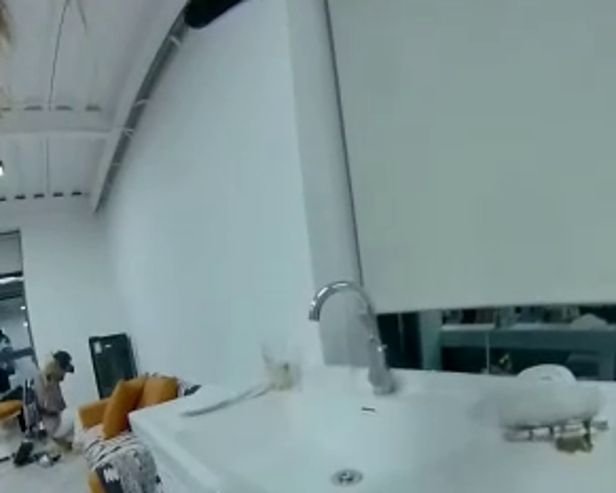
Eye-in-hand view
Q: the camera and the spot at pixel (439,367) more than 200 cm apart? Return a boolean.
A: false
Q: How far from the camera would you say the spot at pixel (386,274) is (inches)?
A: Around 36.5 in.
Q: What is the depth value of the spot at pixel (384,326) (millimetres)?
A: Roughly 1038 mm.
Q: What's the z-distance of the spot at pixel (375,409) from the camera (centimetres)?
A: I'd estimate 57.4 cm.
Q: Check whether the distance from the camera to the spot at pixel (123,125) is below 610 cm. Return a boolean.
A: true
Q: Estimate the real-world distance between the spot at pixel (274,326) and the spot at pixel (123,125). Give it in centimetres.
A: About 239.2 cm apart.
